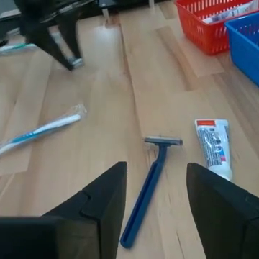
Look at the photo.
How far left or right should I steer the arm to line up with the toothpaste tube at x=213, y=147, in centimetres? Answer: 6.3 cm to the right
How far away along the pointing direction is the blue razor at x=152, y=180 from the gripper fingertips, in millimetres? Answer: 104 mm
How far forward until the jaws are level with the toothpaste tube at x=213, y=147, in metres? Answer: 0.117 m
